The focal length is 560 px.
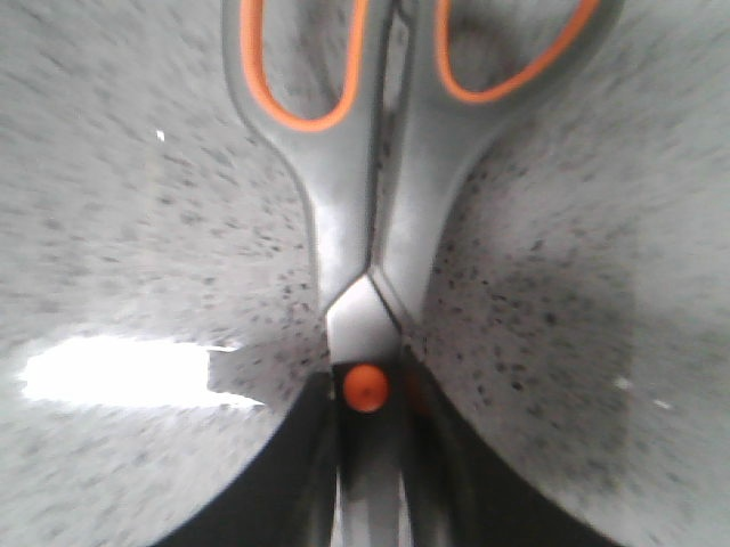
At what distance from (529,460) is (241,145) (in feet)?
0.40

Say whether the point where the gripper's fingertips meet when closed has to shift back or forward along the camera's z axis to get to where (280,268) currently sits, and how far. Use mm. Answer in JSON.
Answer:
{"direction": "forward", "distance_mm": 43}

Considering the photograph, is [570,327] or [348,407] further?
[570,327]

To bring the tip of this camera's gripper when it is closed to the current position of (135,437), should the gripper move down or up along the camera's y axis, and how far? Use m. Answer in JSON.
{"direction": "down", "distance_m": 0.019}

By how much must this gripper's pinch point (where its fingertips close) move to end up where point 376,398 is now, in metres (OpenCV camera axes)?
(0.000, -0.005, -0.006)

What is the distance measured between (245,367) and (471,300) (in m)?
0.07

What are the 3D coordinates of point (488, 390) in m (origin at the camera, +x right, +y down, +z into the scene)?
(0.036, 0.037, 0.161)

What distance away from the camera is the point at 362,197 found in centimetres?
11.7

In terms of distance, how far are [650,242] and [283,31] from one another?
117mm

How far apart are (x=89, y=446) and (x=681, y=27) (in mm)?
202

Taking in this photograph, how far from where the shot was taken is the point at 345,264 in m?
0.12

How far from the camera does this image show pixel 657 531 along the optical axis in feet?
0.53

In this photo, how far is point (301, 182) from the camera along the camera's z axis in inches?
4.59

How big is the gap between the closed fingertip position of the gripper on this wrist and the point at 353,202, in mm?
44

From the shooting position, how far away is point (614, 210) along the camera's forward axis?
15.7cm

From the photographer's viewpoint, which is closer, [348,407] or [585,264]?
[348,407]

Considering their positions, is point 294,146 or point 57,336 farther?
point 57,336

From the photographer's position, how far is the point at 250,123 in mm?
114

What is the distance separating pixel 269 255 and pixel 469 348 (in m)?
0.06

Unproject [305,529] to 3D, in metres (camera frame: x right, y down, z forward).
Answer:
(-0.006, 0.030, 0.064)

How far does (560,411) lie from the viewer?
0.16 m

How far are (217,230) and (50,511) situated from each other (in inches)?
3.74

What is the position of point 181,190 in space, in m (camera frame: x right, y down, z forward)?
(-0.051, -0.020, 0.159)

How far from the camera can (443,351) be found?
6.31 inches

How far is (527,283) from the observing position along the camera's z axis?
159mm
